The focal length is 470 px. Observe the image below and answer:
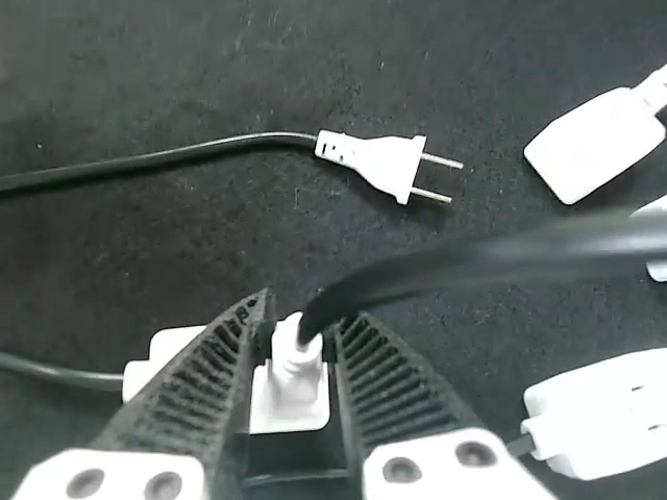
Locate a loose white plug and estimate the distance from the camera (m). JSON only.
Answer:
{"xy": [380, 164], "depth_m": 0.166}

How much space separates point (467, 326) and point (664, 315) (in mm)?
80

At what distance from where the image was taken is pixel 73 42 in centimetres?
17.6

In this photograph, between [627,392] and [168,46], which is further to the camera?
[168,46]

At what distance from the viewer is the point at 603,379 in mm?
146

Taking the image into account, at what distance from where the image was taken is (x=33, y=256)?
0.487ft

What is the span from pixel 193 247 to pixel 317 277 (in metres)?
0.043

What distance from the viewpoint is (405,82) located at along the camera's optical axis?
0.194 meters

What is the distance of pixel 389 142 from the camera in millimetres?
166

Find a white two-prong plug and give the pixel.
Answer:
(290, 377)

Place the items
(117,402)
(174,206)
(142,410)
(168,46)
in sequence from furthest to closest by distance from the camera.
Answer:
(168,46), (174,206), (117,402), (142,410)

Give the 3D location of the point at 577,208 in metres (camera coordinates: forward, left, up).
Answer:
(0.188, -0.099, 0.013)

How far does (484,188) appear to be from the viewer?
0.184 metres

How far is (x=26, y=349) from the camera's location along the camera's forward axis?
0.139 metres

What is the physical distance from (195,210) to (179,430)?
0.092 meters

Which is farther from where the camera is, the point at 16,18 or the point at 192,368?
the point at 16,18

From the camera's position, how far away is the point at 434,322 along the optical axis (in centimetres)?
16.2

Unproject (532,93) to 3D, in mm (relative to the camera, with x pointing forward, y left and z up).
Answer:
(204, -88, 64)

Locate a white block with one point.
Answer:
[157,364]

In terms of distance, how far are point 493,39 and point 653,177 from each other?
9.0 centimetres
